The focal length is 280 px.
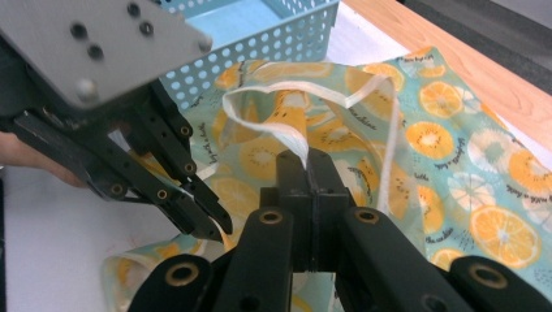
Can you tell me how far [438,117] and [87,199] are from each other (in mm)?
378

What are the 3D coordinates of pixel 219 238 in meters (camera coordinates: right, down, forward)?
(-0.034, 0.050, 0.171)

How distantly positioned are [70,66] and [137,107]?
55mm

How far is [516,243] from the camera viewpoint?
0.234 m

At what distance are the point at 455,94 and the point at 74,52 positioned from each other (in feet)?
1.154

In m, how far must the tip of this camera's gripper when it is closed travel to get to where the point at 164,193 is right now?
0.084

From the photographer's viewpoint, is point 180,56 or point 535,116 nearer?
point 180,56

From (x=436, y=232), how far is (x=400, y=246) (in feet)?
0.722

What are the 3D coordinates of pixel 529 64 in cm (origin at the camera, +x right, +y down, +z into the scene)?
(107.2, -38.7, 118.9)

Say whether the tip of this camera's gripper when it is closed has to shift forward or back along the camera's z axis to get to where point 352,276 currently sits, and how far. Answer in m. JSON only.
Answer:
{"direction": "back", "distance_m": 0.043}

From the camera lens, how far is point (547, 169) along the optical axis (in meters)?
0.263

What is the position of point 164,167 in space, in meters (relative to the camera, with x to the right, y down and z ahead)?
(-0.067, 0.007, 0.170)

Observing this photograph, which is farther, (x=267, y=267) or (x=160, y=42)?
(x=160, y=42)

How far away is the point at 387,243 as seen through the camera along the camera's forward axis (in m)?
0.061

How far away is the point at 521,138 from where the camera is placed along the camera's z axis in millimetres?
293

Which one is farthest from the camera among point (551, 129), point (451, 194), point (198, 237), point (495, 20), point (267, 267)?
point (495, 20)

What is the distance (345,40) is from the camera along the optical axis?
38.9 centimetres

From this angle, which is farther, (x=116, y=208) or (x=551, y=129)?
(x=551, y=129)

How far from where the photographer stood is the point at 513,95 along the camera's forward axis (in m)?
0.348

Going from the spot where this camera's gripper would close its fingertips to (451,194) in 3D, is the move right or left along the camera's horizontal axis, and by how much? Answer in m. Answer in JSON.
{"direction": "right", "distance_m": 0.154}

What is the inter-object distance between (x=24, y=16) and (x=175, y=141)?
0.087m

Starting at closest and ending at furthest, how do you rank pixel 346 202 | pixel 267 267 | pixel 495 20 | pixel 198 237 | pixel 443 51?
pixel 267 267
pixel 346 202
pixel 198 237
pixel 443 51
pixel 495 20

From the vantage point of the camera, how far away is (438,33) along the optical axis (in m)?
0.417

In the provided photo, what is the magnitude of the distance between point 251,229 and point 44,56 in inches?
3.67

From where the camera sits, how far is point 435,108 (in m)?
0.314

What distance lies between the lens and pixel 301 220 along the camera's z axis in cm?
8.0

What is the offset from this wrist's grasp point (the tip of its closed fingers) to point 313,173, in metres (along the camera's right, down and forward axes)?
(0.003, -0.001, -0.021)
